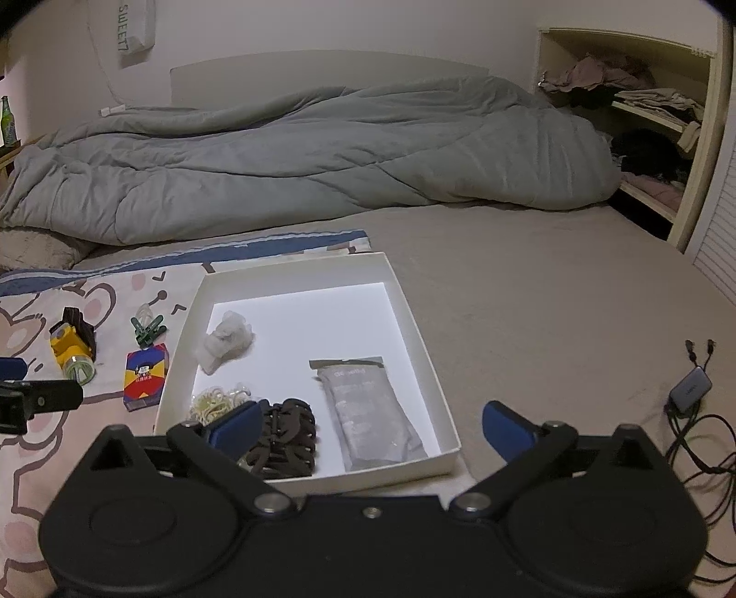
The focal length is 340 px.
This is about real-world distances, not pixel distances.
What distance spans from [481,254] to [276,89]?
35.22 inches

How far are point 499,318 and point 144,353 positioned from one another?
1.620ft

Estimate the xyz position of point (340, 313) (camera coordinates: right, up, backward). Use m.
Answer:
(-0.048, 0.009, -0.456)

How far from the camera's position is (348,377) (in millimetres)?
345

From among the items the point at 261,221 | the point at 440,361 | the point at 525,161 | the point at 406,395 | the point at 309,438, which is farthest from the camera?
the point at 525,161

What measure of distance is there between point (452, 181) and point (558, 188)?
1.026 ft

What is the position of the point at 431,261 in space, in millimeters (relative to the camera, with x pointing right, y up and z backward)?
(96, 103, -590)

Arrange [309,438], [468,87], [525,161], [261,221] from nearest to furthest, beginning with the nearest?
[309,438] → [261,221] → [525,161] → [468,87]

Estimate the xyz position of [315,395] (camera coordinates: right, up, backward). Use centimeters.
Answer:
(-6.4, -8.0, -35.5)

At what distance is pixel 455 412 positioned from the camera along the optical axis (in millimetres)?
354

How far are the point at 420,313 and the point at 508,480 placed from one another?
42.4cm

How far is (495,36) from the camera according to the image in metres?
0.92

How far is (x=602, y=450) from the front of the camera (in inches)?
2.65

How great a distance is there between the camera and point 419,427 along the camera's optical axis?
1.071 ft

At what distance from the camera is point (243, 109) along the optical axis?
79.8 cm

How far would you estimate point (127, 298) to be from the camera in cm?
45.1

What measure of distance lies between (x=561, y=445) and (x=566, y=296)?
1.761 feet

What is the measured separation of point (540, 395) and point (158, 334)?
0.51 meters

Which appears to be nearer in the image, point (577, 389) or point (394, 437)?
point (394, 437)

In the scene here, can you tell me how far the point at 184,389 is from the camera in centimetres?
33.4

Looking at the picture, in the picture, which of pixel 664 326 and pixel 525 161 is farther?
pixel 525 161

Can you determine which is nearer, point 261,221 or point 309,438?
point 309,438

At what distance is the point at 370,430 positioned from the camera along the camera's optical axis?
300mm
